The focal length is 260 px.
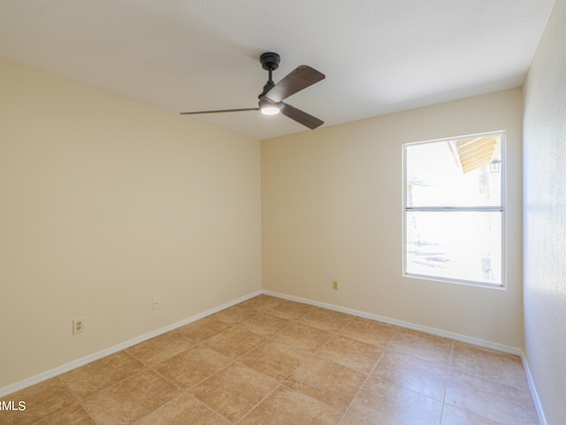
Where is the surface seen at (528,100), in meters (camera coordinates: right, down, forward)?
(2.06, -0.94, 2.30)

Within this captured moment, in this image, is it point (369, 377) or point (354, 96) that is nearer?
point (369, 377)

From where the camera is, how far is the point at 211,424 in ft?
5.70

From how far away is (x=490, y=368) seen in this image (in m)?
2.41

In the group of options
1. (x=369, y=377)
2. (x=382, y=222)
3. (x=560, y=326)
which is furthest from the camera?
(x=382, y=222)

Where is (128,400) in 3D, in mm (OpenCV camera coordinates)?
(-1156, 1406, 1924)

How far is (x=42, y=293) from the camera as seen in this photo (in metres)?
2.13

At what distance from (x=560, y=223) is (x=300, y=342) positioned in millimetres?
2311

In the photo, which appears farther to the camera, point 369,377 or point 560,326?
point 369,377

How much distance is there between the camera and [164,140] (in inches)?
119

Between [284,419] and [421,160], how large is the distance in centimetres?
296

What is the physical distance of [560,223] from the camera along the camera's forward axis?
148 cm

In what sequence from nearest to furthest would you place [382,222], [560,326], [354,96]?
[560,326], [354,96], [382,222]

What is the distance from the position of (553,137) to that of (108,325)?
378 centimetres

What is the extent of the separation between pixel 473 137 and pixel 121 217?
12.5ft

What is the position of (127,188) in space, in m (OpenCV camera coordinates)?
(-1.63, -0.25, 2.69)

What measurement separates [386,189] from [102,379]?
3473 mm

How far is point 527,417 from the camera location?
1867 millimetres

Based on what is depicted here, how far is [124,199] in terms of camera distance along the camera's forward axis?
8.76 feet

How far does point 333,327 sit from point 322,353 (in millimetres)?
609

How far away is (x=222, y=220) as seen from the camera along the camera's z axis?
3795mm

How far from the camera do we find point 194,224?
3397mm

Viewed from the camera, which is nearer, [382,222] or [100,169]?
[100,169]
